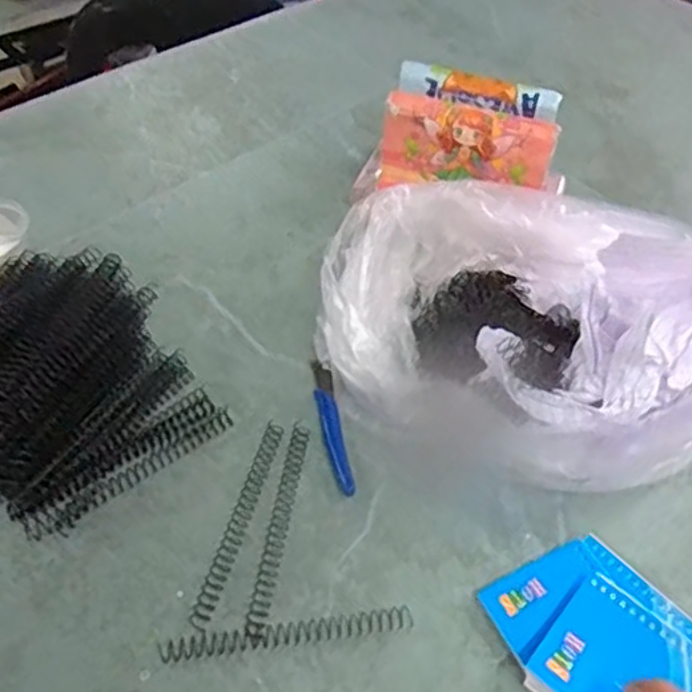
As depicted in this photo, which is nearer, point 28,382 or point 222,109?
point 28,382

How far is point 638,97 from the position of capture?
937 mm

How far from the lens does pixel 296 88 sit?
2.956 ft

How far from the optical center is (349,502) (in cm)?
53.1

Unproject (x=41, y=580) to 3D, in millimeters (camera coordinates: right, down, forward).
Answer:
(-194, 149, 490)

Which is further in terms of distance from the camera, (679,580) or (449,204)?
(449,204)

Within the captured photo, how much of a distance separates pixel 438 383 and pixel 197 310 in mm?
216

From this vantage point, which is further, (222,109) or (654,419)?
(222,109)

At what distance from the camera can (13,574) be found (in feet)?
1.609

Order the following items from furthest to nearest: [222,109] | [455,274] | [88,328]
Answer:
[222,109], [455,274], [88,328]

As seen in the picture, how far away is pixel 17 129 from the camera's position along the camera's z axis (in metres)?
0.818

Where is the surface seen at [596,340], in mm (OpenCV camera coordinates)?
(173, -5, 531)

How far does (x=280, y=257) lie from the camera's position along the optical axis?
0.693 meters

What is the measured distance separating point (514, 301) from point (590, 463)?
0.154 m

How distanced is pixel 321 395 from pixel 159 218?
275mm

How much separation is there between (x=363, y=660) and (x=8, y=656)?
21.3 cm

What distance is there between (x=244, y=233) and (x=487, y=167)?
0.234 m

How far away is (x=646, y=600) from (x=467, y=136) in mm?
395

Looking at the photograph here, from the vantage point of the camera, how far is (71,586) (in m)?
0.489

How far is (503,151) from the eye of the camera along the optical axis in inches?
26.07

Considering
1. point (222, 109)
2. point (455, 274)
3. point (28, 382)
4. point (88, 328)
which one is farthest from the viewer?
point (222, 109)

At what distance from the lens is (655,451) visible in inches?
19.41

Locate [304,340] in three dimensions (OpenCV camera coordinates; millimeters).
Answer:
(-35, -6, 628)
